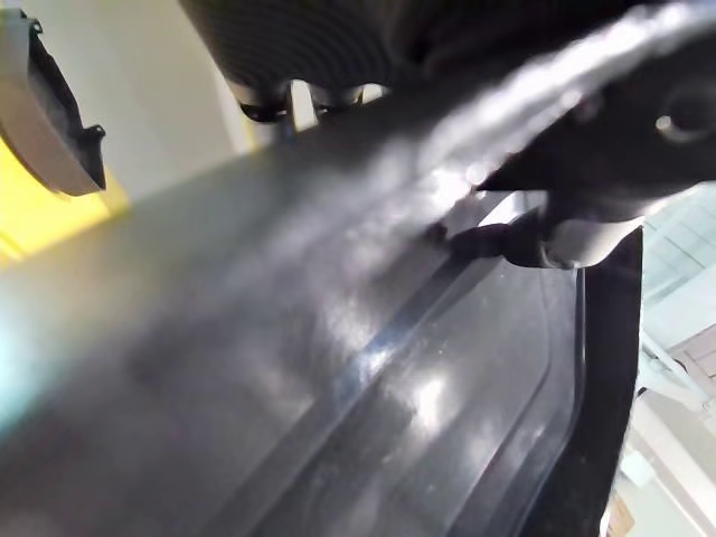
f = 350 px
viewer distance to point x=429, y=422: 10 cm
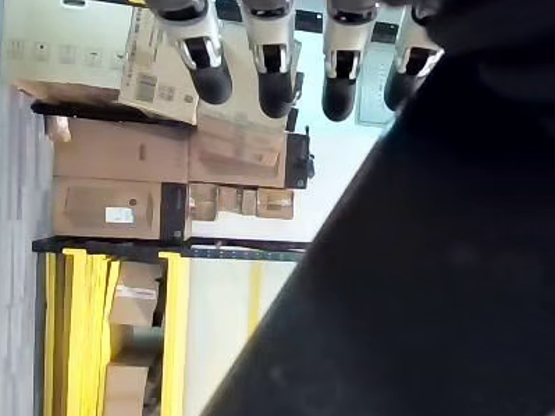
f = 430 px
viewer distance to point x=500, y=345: 7 cm
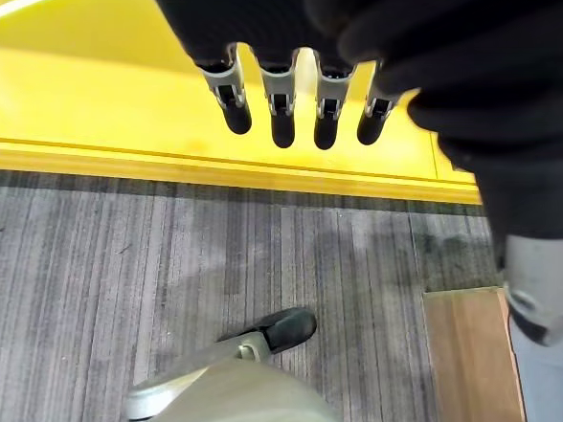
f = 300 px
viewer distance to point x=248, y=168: 44 cm
